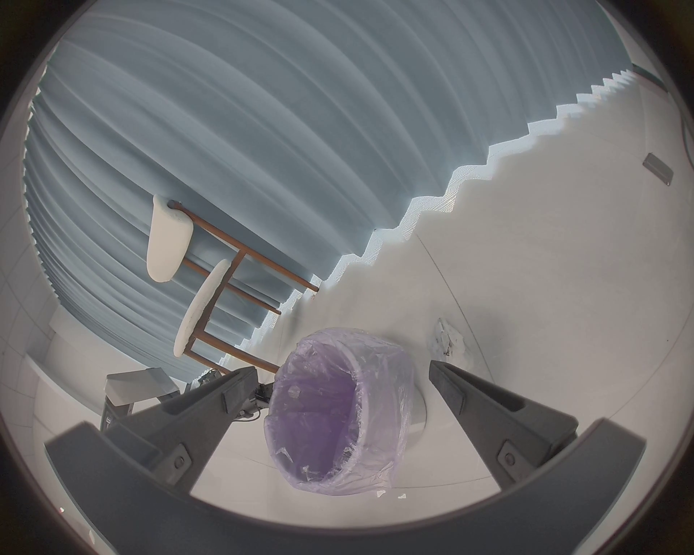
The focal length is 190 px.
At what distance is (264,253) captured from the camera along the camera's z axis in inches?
30.13

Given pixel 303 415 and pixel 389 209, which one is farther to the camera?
pixel 389 209

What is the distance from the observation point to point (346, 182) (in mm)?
567

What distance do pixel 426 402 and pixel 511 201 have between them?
0.569m

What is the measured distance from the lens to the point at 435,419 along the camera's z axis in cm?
29.7

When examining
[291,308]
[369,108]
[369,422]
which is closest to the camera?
[369,422]

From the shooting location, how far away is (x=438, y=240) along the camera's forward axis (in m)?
0.535

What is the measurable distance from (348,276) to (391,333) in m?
0.346

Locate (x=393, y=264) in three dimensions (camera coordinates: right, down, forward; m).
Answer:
(0.162, -0.044, 0.622)

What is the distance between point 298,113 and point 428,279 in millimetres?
577

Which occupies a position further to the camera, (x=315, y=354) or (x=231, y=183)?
(x=231, y=183)

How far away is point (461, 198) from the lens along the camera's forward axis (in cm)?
54.1

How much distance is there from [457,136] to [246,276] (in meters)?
1.070

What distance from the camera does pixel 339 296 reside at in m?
0.747

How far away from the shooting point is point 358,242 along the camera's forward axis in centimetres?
70.6

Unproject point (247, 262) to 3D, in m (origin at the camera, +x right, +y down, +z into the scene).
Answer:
(-0.480, -0.076, 0.839)

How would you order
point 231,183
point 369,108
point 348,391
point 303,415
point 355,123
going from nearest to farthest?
point 303,415, point 348,391, point 369,108, point 355,123, point 231,183

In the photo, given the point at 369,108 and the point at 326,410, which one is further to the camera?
the point at 369,108

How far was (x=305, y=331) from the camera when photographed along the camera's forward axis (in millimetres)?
786

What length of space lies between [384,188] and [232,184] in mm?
535

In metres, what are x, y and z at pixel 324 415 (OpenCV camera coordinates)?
(-0.041, 0.264, 0.309)

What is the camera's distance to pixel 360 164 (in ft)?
1.704

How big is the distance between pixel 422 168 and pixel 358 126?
24.3 centimetres
